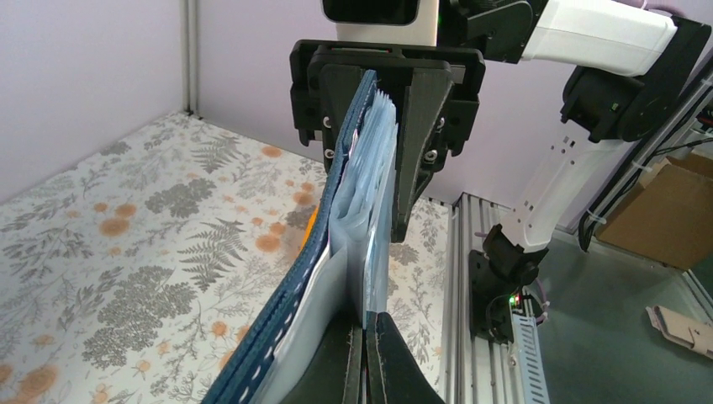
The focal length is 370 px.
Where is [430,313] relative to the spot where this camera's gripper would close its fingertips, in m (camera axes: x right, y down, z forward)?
(0.116, 0.149, 0.499)

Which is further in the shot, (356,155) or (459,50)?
(459,50)

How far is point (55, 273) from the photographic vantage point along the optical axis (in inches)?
19.13

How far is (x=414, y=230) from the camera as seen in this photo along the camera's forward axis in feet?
2.475

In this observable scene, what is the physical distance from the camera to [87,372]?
0.406m

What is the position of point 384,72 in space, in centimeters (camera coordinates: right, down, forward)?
(1.3, -6.2, 17.7)

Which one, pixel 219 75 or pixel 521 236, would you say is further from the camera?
pixel 219 75

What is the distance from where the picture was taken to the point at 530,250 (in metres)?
0.537

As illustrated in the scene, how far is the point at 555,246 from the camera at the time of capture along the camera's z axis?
826mm

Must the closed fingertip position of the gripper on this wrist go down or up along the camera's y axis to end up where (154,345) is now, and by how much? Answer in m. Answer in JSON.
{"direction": "down", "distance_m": 0.145}

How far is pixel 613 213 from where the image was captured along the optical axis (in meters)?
0.841

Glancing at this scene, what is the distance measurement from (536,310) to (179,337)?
0.575 m

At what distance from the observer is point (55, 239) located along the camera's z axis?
1.721ft

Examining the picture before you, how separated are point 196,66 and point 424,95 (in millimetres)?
862

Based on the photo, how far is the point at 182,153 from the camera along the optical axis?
75.4cm

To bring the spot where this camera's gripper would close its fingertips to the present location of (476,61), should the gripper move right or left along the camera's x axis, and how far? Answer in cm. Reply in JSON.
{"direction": "right", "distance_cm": 6.0}

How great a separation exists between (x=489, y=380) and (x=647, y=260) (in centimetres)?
63.5

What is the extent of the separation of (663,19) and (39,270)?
0.766 meters

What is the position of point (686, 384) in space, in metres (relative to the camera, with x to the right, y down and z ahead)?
(0.553, 0.308, 0.608)

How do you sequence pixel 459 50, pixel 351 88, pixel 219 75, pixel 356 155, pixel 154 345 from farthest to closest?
pixel 219 75 → pixel 154 345 → pixel 459 50 → pixel 351 88 → pixel 356 155

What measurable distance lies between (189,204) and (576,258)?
816mm

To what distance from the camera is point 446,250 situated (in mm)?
729

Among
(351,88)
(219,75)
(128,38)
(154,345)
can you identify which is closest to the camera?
(351,88)

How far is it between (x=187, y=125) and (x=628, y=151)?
0.978 meters

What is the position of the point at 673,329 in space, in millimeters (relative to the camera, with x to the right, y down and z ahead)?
(595, 242, 678)

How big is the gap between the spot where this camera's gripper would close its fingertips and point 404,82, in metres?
0.126
